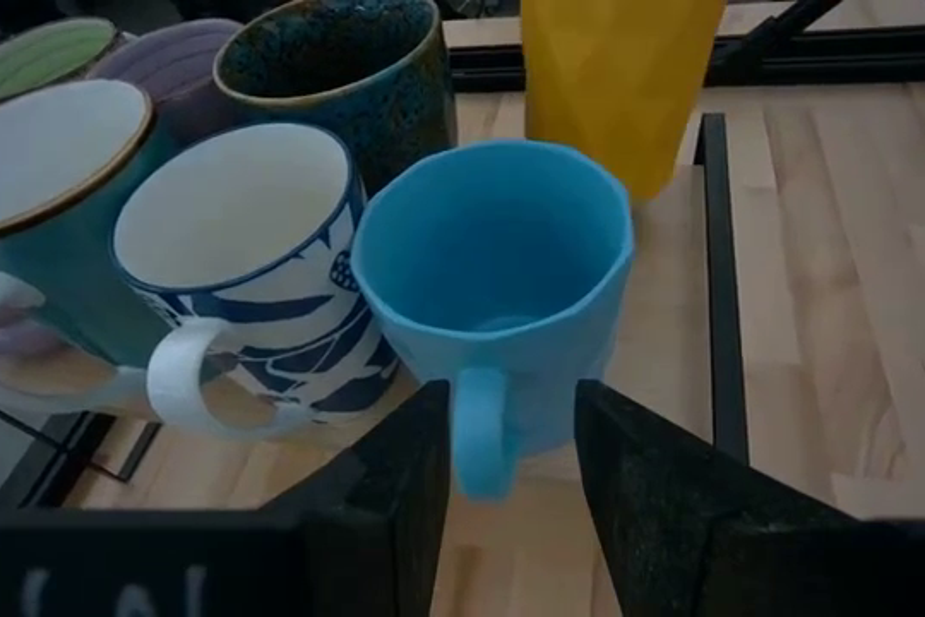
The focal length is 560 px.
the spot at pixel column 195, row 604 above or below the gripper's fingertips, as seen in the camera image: Below.
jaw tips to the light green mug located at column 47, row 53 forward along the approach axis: 8.9 in.
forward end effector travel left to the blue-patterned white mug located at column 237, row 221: 3.3 in.
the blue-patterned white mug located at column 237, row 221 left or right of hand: Left.
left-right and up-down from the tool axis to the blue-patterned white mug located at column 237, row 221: 3.4 in left and 0.9 in up.
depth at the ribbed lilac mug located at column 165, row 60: 11.0 in.
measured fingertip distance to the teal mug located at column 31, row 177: 7.9 in.
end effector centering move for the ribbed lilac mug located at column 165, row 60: 6.6 in left and 3.2 in up.
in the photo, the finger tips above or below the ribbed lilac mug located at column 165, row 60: Below.
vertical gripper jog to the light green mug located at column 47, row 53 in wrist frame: 3.4 in up.
